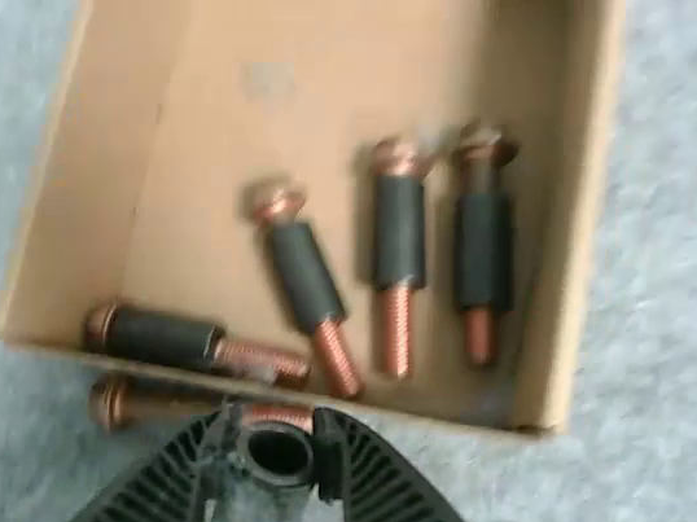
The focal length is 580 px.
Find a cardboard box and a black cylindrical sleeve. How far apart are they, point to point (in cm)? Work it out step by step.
Cardboard box: pixel (188, 100), depth ≈ 22.2 cm
Black cylindrical sleeve: pixel (307, 281), depth ≈ 18.2 cm
Gap across the image ≈ 8.4 cm
Depth gap = 22.2 - 18.2 = 4.0 cm
Straight-line distance = √(gap across the image² + depth gap²) = √(8.4² + 4.0²) = 9.3 cm
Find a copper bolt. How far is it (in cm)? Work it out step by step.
Pixel: (275, 365)
Edges: (213, 351), (308, 373)
Span in pixels = √((308 - 213)² + (373 - 351)²) = 98 px
Physical span ≈ 3.1 cm
Depth = focal length × physical span / span in pixels = 580 × 3.1 / 98 = 18.3 cm
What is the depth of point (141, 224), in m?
0.215
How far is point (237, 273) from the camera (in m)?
0.204
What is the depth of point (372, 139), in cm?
20.4
